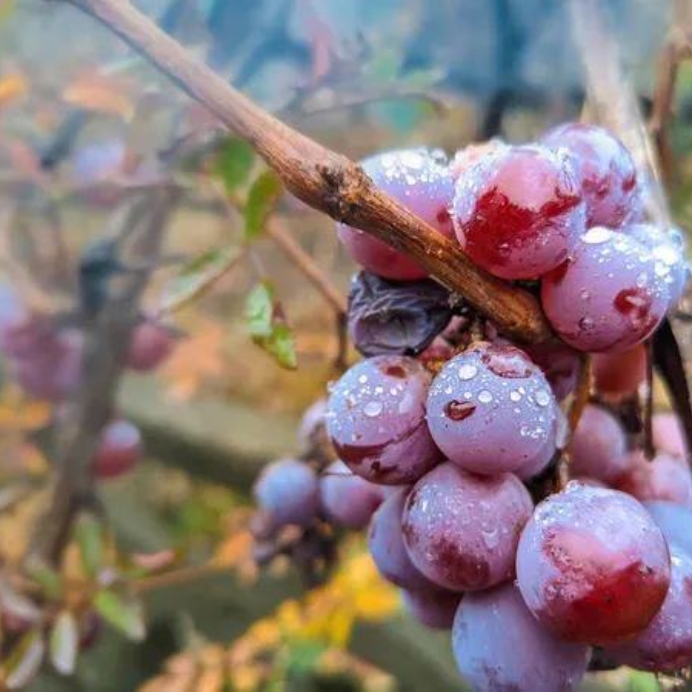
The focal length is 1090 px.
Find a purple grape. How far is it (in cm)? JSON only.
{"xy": [592, 565], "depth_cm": 13.5}
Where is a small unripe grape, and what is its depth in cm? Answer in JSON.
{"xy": [288, 492], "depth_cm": 19.6}
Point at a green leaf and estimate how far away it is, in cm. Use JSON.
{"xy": [269, 325], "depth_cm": 16.2}
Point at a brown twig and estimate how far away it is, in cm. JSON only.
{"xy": [100, 369], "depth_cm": 26.5}
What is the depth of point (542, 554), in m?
0.137
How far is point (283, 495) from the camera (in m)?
0.196
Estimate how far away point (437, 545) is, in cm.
14.2
